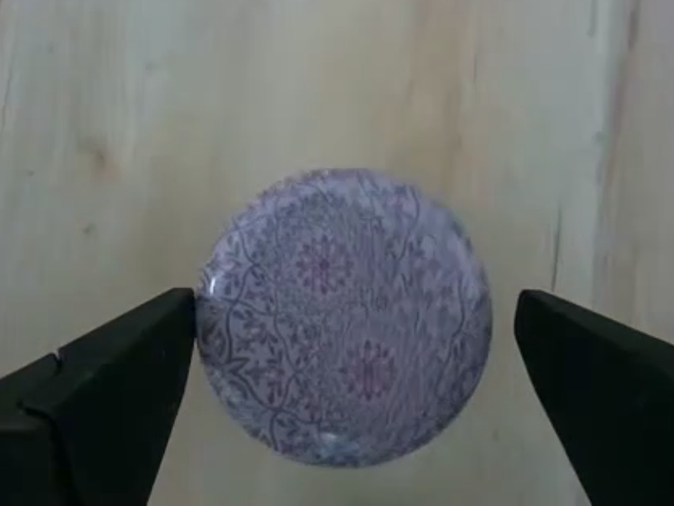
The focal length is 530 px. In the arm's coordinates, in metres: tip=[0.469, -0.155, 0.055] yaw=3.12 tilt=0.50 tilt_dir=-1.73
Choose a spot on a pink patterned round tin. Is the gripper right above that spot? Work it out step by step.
Pink patterned round tin: pixel (345, 312)
Going straight down, the gripper lands at: (360, 311)
Gap right in the picture ≈ -0.004 m
Gap up in the picture ≈ 0.000 m
Picture right, in the arm's axes = (cos(yaw), sin(yaw)) = (cos(3.12), sin(3.12)) = (-1.000, 0.022)
Picture up, in the arm's axes = (-sin(yaw), cos(yaw)) = (-0.022, -1.000)
Move = gap right × picture right + gap up × picture up = -0.004 × (-1.000, 0.022) + 0.000 × (-0.022, -1.000) = (0.004, 0.000) m
New position = tip + move = (0.469, -0.155) + (0.004, 0.000) = (0.473, -0.155) m
Distance to move = √(0.004² + 0.000²) = 0.004 m
Lined up (within 0.02 m)? 0.004 < 0.02, so yes
